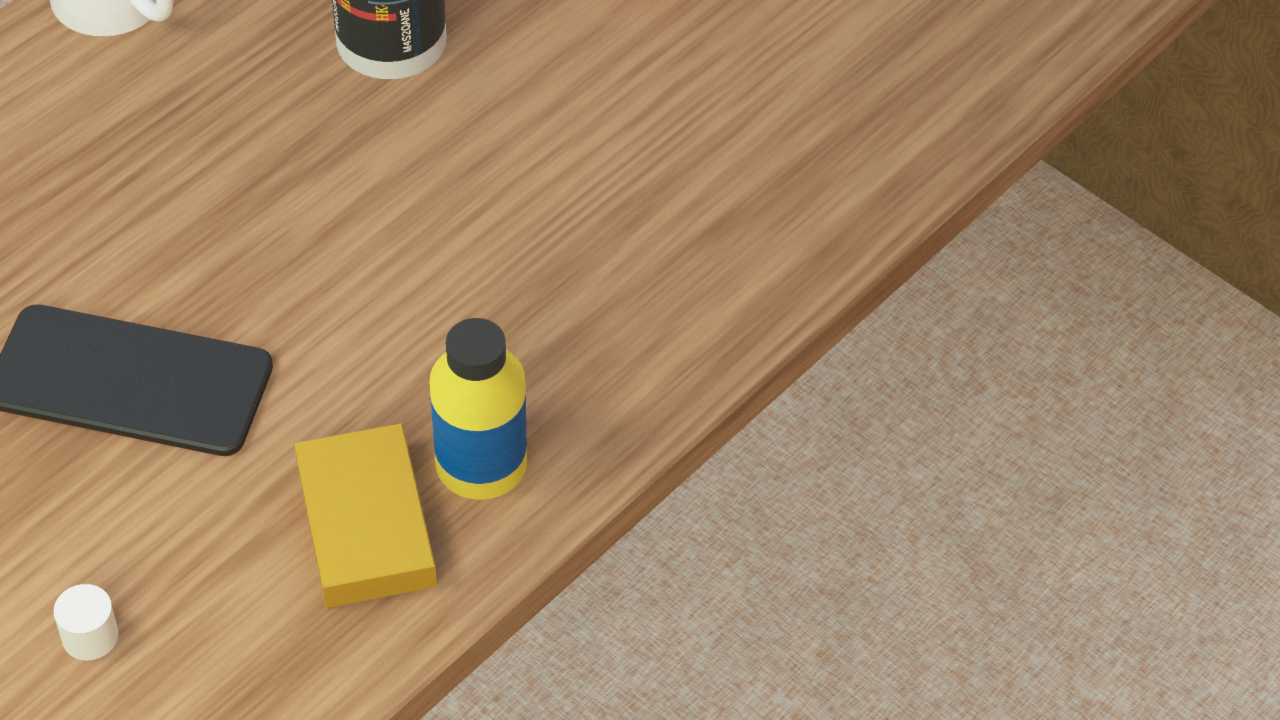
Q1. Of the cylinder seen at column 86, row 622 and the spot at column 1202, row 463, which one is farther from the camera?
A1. spot at column 1202, row 463

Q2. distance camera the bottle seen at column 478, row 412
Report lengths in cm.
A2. 136

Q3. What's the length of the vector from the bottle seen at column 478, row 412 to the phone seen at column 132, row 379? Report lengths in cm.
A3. 21

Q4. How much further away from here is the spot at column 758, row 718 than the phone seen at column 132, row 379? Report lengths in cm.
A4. 84

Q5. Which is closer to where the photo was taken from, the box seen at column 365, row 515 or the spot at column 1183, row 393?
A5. box seen at column 365, row 515

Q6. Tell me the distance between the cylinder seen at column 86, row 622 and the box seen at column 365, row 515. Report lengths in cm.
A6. 15

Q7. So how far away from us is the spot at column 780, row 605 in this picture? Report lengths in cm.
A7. 236

